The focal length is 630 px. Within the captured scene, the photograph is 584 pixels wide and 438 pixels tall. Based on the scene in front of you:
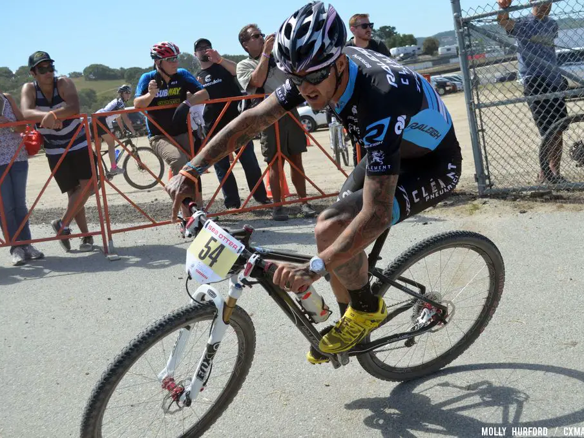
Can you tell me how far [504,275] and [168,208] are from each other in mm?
6252

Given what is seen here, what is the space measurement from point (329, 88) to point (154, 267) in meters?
4.10

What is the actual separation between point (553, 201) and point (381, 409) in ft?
14.9

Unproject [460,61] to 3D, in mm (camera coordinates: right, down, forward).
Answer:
(1958, -1823, 7311)

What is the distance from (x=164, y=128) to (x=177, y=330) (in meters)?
5.14

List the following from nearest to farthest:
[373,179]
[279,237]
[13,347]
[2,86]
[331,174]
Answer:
[373,179] → [13,347] → [279,237] → [331,174] → [2,86]

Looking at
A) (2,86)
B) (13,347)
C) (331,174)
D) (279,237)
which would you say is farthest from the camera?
(2,86)

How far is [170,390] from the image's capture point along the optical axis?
10.2 feet

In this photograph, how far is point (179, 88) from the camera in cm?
775

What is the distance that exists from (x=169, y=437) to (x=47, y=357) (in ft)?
6.05

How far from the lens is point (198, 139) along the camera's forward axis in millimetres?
8013

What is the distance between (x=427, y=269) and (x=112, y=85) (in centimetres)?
6487

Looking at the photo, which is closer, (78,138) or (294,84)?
(294,84)

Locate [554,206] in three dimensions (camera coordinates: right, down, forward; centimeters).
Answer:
(289, -14, 692)

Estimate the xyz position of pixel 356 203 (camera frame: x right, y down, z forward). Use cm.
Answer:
(33, -8, 319)

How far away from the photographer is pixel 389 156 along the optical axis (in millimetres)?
2810

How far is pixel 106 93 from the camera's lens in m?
56.5

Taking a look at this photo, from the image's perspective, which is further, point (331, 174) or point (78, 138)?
point (331, 174)

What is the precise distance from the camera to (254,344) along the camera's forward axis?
330cm

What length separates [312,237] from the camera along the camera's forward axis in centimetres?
709

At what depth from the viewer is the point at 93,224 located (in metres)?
8.72

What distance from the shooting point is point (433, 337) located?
385cm

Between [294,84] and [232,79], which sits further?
[232,79]
